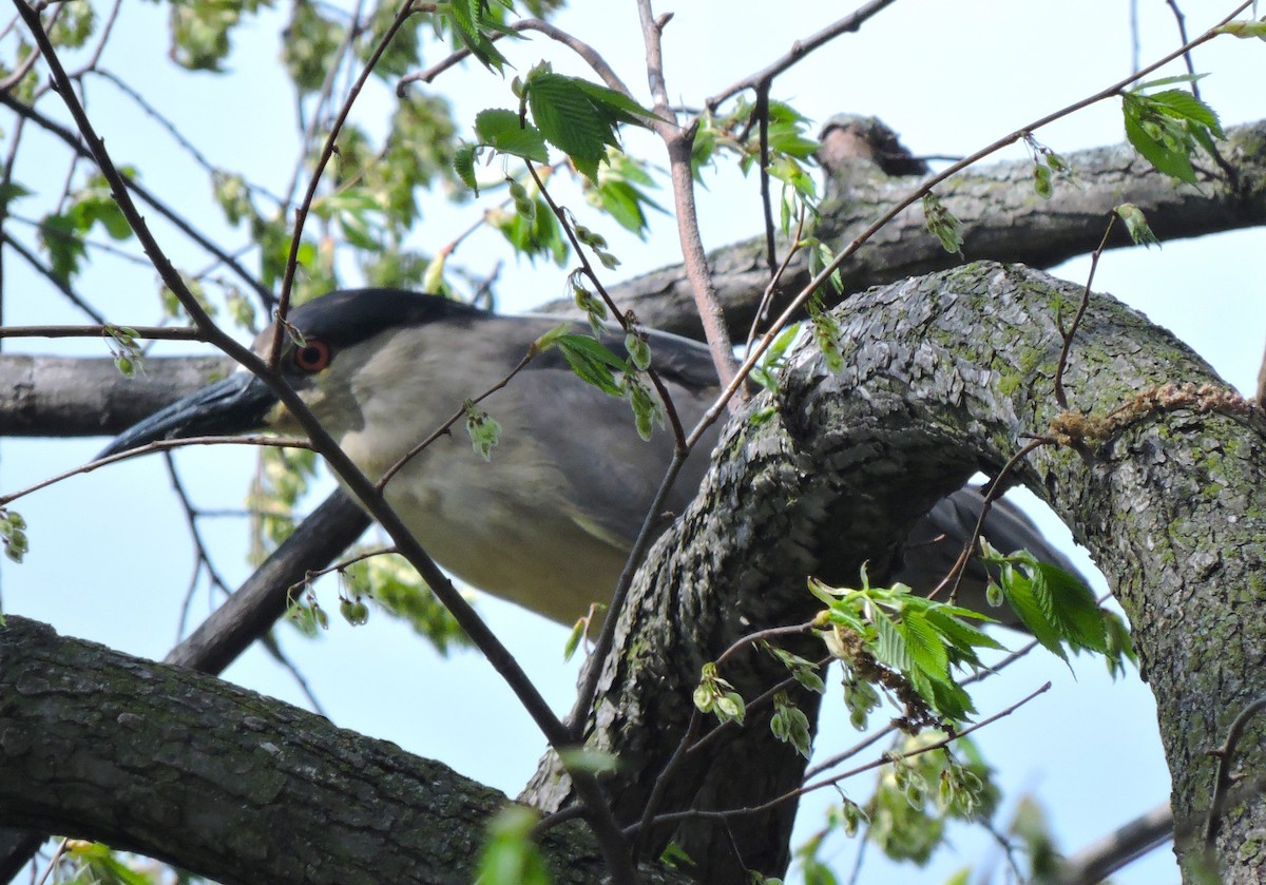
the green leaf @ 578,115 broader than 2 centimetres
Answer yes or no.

yes

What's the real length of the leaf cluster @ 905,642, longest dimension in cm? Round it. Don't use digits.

ten centimetres

